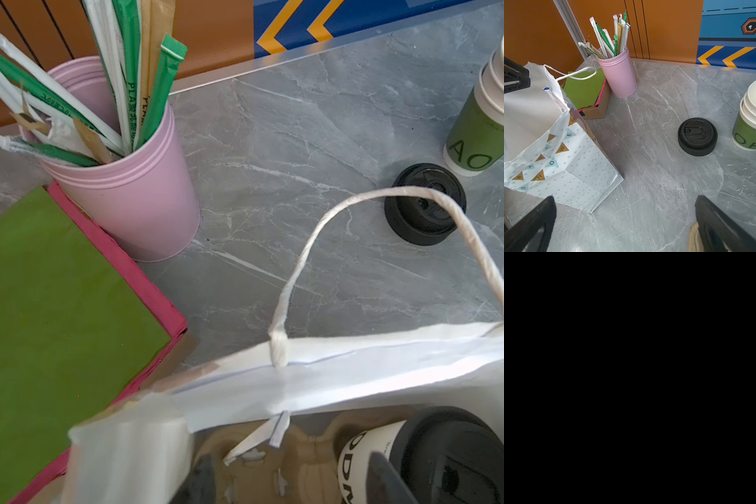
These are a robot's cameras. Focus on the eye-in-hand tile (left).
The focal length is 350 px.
1. How far does the hand have to reach forward to get level with the inner carrier at x=275, y=487?
A) 9.7 in B) 5.9 in
B)
2. What left-right and up-down translation of the end effector aligns it with the inner carrier at x=275, y=487, leaving depth alone?
A) 0.5 in left / 9.0 in up B) 0.5 in left / 9.0 in down
B)
